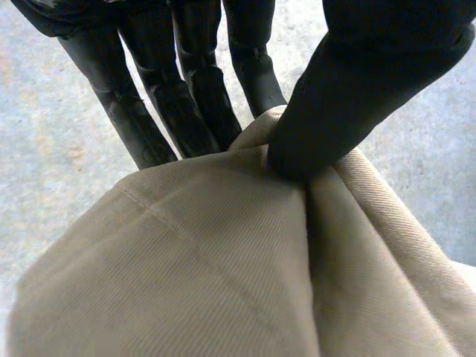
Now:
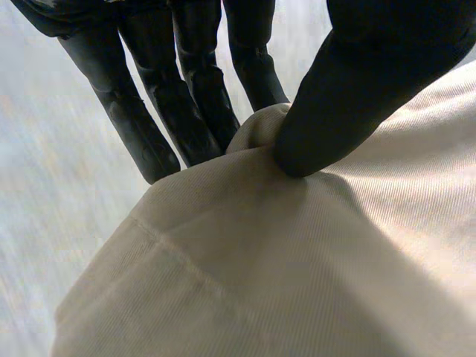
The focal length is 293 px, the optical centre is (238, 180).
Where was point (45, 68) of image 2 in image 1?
[61, 53]
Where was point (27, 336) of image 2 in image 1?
out of view
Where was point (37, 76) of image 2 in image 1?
[50, 59]
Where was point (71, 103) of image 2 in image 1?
[80, 92]
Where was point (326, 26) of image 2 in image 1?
hidden
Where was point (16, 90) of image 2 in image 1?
[26, 69]
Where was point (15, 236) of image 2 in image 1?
out of view
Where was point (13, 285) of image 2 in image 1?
out of view
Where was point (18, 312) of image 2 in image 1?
out of view
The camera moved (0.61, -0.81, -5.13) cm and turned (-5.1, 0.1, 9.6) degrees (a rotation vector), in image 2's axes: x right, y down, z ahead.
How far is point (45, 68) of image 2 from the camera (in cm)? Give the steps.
Match in image 1: (61, 53)
Lens distortion: small
Corrected for the turn = (61, 53) rotated by (5.1, -0.1, -9.6) degrees = (32, 54)
Shift in y = 54 − 68 = -14 px
Pixels from centre = 54 − 180 = -126 px
Depth = (focal length × move down − pixels from centre × move ahead) / shift = (293 × (-0.81) − (-126) × (-5.13)) / (-14) = (-237.33 − 646.38) / (-14) = -883.71 / (-14) = 63.1 cm
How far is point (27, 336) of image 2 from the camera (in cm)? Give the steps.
Match in image 1: out of view, so can't triangulate
Depth by eye ≈ 62.3 cm
